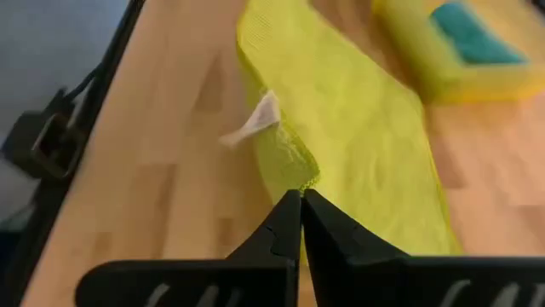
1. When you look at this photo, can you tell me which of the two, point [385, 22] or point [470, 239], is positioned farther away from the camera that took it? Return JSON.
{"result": "point [385, 22]"}
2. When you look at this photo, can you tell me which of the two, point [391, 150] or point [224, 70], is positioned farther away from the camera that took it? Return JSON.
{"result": "point [224, 70]"}
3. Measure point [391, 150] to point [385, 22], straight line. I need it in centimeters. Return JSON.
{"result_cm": 24.9}
